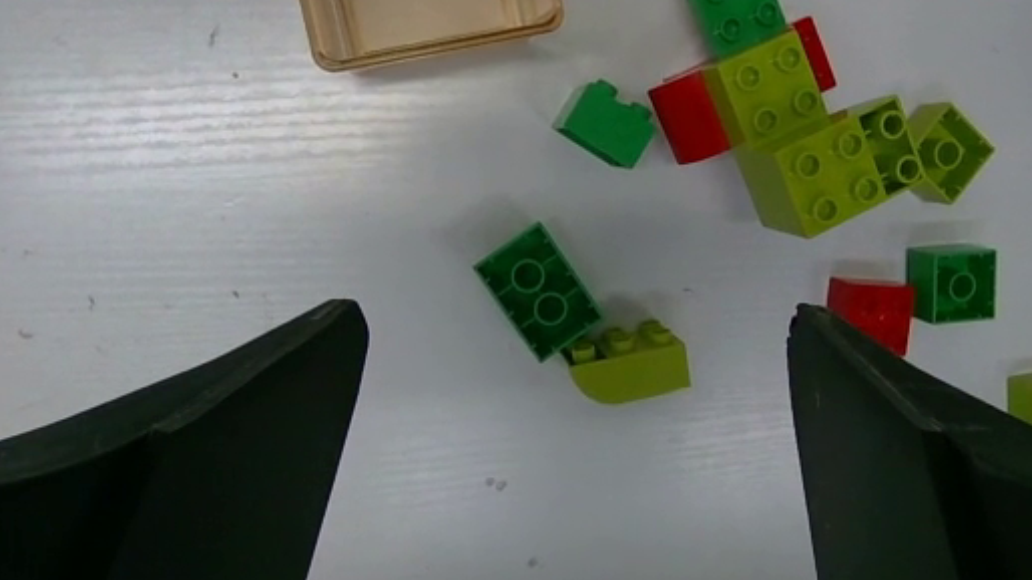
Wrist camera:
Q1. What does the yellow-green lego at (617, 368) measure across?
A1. That'd be about 0.029 meters.

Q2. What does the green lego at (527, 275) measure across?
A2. That'd be about 0.032 meters.

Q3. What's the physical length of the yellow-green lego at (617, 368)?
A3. It measures roughly 0.045 meters.

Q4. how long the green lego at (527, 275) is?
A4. About 0.047 meters.

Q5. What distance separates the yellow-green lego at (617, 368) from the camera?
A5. I'd estimate 0.309 meters.

